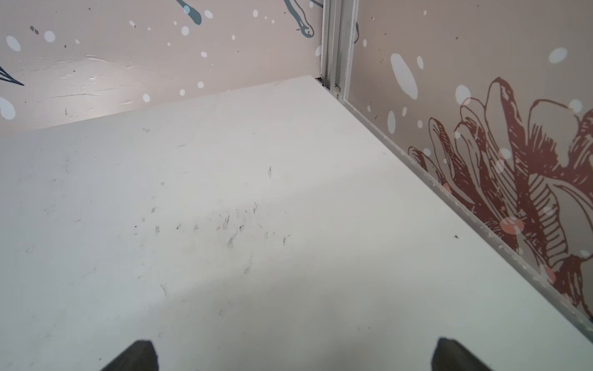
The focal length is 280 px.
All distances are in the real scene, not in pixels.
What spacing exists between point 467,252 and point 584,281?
0.313 feet

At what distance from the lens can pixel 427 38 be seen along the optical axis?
32.7 centimetres

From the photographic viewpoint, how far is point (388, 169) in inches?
12.54

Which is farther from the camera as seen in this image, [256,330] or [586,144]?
[586,144]

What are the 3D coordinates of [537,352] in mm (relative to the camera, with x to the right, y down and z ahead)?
(157, 102, 181)

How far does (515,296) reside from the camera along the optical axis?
0.208 metres

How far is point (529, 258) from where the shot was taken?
27.1 centimetres

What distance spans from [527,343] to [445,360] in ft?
0.501

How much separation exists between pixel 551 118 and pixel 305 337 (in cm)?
25.0

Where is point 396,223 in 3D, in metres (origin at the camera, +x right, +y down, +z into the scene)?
(0.093, 0.033, 0.261)

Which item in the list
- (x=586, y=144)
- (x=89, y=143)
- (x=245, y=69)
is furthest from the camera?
(x=245, y=69)

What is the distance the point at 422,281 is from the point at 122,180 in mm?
301

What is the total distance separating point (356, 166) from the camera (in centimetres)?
32.0

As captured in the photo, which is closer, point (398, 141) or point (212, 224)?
point (212, 224)

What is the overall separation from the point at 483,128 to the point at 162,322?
32.7 centimetres

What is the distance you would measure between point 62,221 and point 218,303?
6.78 inches

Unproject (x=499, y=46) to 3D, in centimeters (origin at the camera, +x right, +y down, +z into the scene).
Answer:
(18.0, -11.5, 25.7)

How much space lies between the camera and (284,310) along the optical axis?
0.648 feet

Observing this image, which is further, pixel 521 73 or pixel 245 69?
pixel 245 69

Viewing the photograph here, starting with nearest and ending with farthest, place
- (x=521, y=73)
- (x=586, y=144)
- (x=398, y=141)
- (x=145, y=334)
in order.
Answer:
(x=145, y=334) → (x=586, y=144) → (x=521, y=73) → (x=398, y=141)

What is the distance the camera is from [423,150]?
0.367 m

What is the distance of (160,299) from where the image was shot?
0.657 feet

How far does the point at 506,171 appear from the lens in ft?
0.895
